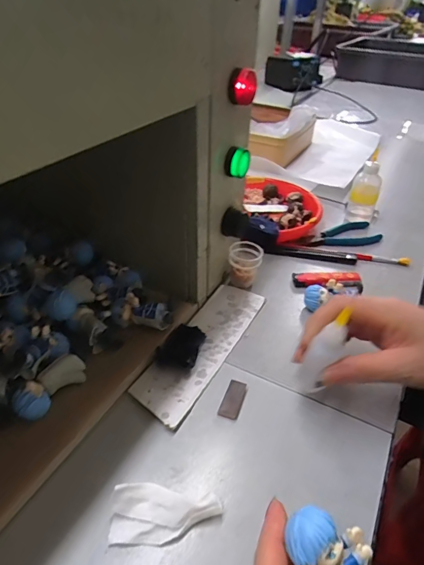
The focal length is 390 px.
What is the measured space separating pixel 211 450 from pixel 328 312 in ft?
0.456

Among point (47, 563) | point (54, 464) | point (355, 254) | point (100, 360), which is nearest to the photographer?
point (47, 563)

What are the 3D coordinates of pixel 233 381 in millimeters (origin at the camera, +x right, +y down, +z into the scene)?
(19, 87, 346)

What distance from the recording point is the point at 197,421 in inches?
12.64

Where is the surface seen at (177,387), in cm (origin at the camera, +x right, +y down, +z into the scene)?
(-3.0, 9.2, 34.3)

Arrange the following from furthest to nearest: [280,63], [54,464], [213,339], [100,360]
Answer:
[280,63]
[213,339]
[100,360]
[54,464]

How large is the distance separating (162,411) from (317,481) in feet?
0.423

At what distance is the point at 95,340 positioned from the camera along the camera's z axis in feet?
1.140

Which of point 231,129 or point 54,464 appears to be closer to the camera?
point 54,464

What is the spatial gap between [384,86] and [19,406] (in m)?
1.564

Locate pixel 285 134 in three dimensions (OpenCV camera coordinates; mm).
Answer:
(136, -275, 734)

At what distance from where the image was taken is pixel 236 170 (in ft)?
1.244

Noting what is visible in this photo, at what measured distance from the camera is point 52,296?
1.172ft

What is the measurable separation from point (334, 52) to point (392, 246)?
4.328 feet

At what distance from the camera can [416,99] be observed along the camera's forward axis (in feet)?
4.554

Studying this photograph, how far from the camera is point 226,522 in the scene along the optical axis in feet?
0.861

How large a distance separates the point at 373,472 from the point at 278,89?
1.289 metres

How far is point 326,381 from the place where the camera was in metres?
0.303

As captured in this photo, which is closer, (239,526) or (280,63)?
(239,526)

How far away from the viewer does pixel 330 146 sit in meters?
0.839

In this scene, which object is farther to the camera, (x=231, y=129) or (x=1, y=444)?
(x=231, y=129)

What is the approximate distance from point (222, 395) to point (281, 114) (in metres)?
0.763

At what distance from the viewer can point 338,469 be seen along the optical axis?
0.966 feet
